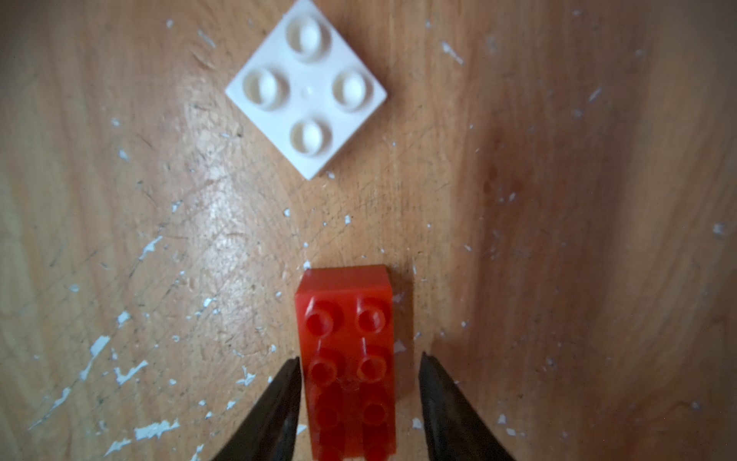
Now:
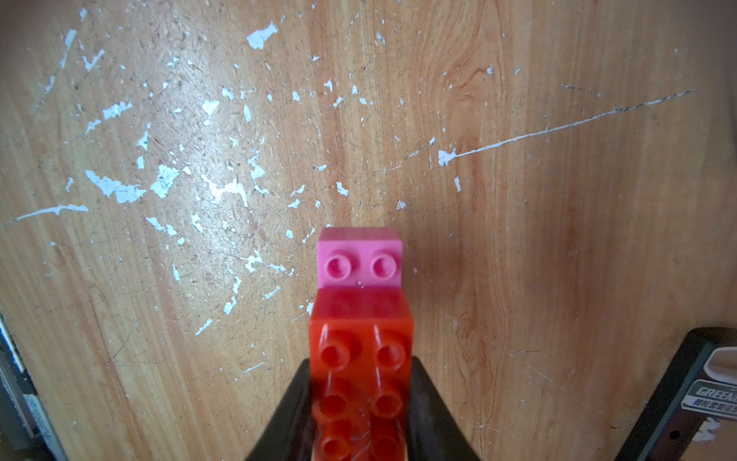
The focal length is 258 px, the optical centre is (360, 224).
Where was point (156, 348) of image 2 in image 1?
out of view
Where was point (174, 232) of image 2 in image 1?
out of view
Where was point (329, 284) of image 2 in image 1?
moved
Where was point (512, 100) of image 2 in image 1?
out of view
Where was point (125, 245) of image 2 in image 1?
out of view
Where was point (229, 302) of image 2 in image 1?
out of view
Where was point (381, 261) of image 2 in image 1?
moved
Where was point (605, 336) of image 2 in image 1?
out of view
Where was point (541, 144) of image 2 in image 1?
out of view
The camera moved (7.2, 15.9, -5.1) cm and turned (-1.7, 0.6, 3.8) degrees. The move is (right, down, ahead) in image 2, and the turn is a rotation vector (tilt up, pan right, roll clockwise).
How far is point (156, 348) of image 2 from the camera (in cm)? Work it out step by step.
Same point in image 1: out of view, so can't triangulate
Depth by eye ≈ 20.7 cm
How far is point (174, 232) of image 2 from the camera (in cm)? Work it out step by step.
Same point in image 1: out of view, so can't triangulate
Depth by eye ≈ 18.7 cm
